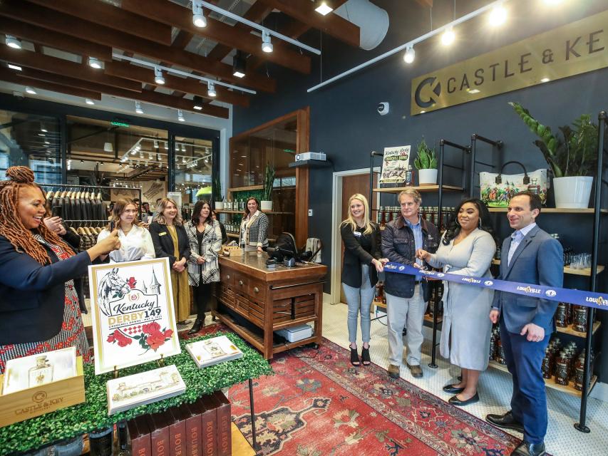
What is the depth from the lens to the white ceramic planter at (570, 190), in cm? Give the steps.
Edge pixels: (553, 188), (592, 188)
Real size across the view ≈ 28.2 cm
Size in pixels = 592 - 553 = 39 px
Focal length ≈ 320 px
Distance = focal length · real size / size in pixels = 320 · 28.2 / 39 = 231.4 cm
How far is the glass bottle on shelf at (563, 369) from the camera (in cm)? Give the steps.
Edge pixels: (564, 347), (561, 385)
Real size across the view ≈ 27.8 cm
Size in pixels = √((564 - 561)² + (385 - 347)²) = 38 px
Distance = focal length · real size / size in pixels = 320 · 27.8 / 38 = 234.1 cm
